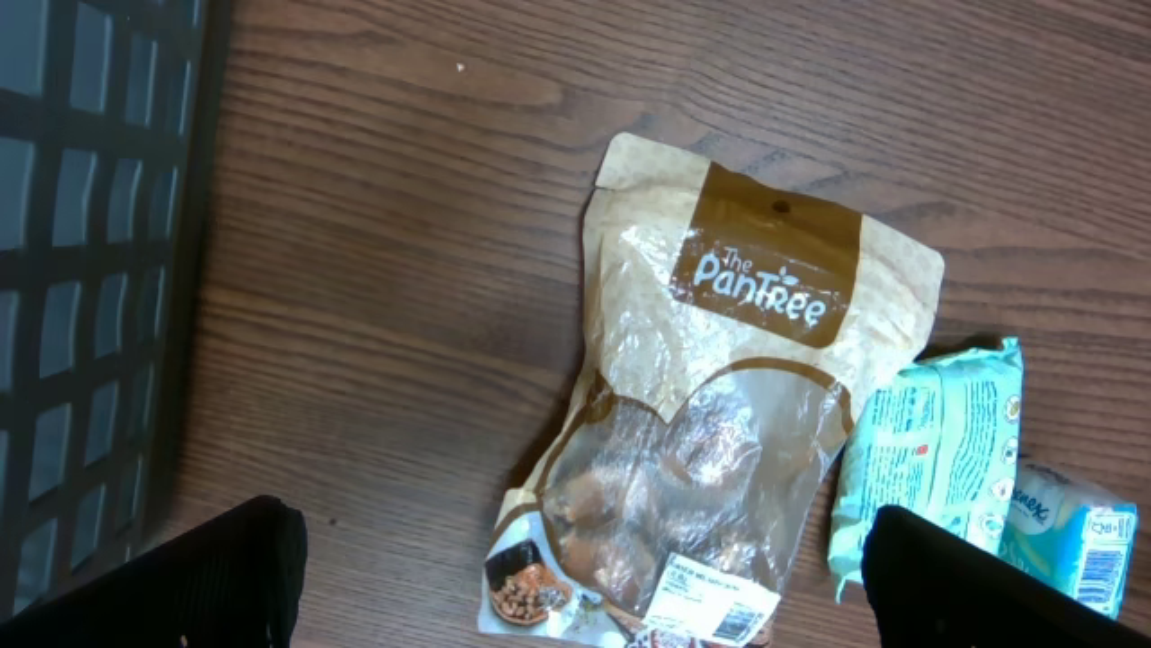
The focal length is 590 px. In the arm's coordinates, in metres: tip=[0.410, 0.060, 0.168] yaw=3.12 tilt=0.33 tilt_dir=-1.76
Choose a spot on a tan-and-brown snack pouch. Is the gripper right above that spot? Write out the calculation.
Tan-and-brown snack pouch: pixel (761, 297)
Where the gripper would land: (552, 349)
Error right in the image ≈ 0.082 m
Error up in the image ≈ 0.027 m
Image right, in the arm's axes = (cos(yaw), sin(yaw)) = (cos(3.12), sin(3.12)) = (-1.000, 0.022)
Image up, in the arm's axes = (-sin(yaw), cos(yaw)) = (-0.022, -1.000)
Move = error right · image right + error up · image up = 0.082 · (-1.000, 0.022) + 0.027 · (-0.022, -1.000) = (-0.083, -0.025) m
Target = tip + move = (0.410, 0.060) + (-0.083, -0.025) = (0.327, 0.035) m
Distance to move = √((-0.083)² + (-0.025)²) = 0.087 m
Lined up (within 0.02 m)? 0.087 ≥ 0.02, so no
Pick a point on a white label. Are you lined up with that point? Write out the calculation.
White label: pixel (713, 605)
Where the gripper would land: (552, 349)
Error right in the image ≈ 0.069 m
Error up in the image ≈ -0.105 m
Image right, in the arm's axes = (cos(yaw), sin(yaw)) = (cos(3.12), sin(3.12)) = (-1.000, 0.022)
Image up, in the arm's axes = (-sin(yaw), cos(yaw)) = (-0.022, -1.000)
Move = error right · image right + error up · image up = 0.069 · (-1.000, 0.022) + (-0.105) · (-0.022, -1.000) = (-0.067, 0.107) m
Target = tip + move = (0.410, 0.060) + (-0.067, 0.107) = (0.343, 0.167) m
Distance to move = √((-0.067)² + 0.107²) = 0.126 m
Lined up (within 0.02 m)? 0.126 ≥ 0.02, so no
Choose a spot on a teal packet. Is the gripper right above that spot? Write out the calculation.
Teal packet: pixel (932, 443)
Where the gripper would land: (552, 349)
Error right in the image ≈ 0.166 m
Error up in the image ≈ -0.037 m
Image right, in the arm's axes = (cos(yaw), sin(yaw)) = (cos(3.12), sin(3.12)) = (-1.000, 0.022)
Image up, in the arm's axes = (-sin(yaw), cos(yaw)) = (-0.022, -1.000)
Move = error right · image right + error up · image up = 0.166 · (-1.000, 0.022) + (-0.037) · (-0.022, -1.000) = (-0.165, 0.041) m
Target = tip + move = (0.410, 0.060) + (-0.165, 0.041) = (0.245, 0.101) m
Distance to move = √((-0.165)² + 0.041²) = 0.170 m
Lined up (within 0.02 m)? 0.170 ≥ 0.02, so no
